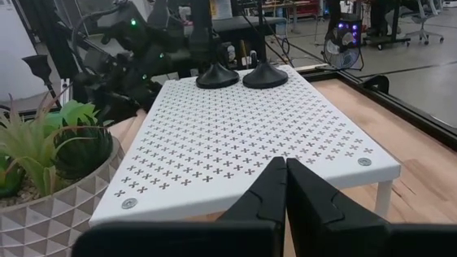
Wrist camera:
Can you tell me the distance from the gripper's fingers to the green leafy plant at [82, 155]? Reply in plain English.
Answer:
About 21.7 cm from the green leafy plant at [82, 155].
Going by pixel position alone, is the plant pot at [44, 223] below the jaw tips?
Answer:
Yes.
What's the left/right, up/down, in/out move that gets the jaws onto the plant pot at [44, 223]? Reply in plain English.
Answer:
I'd say 19.3 cm left, 10.1 cm down and 8.0 cm forward.
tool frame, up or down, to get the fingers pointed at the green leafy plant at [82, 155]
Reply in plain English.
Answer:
For pointing at the green leafy plant at [82, 155], the required vertical shift in the gripper frame is down.
